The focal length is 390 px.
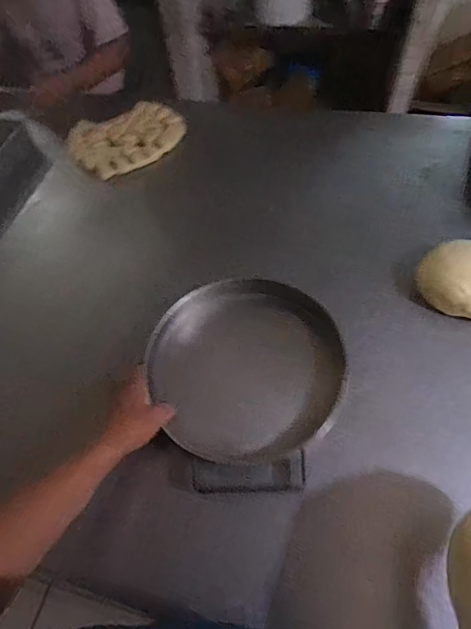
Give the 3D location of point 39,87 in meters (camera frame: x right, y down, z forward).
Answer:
(-0.540, -0.625, 1.065)

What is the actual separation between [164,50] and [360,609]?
199.2 centimetres

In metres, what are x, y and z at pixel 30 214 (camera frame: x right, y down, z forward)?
(-0.497, -0.243, 0.936)

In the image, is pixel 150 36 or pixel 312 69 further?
pixel 312 69

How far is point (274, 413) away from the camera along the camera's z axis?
59.7 cm

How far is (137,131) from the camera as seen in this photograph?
1039 millimetres

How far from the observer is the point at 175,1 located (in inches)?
63.28

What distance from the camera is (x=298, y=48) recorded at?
1925 millimetres

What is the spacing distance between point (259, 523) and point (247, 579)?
0.066 m

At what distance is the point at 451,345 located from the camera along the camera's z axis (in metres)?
0.639

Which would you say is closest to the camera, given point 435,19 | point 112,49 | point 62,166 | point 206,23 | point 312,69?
point 62,166

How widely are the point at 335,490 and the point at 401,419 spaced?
0.481 ft

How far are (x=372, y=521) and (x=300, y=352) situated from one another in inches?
10.29

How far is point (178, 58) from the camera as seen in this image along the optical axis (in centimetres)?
174.9

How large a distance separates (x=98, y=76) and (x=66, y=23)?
0.141 metres

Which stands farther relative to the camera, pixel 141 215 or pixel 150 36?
pixel 150 36

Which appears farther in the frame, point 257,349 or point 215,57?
point 215,57

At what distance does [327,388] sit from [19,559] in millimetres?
430

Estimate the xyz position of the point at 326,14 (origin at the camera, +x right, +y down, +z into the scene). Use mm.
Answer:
(419, -1381, 1778)

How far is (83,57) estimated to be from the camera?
109.6 cm

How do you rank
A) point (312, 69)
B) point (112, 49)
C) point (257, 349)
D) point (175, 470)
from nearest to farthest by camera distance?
point (175, 470), point (257, 349), point (112, 49), point (312, 69)

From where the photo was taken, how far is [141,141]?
99.7 centimetres

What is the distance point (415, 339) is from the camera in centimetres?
64.5
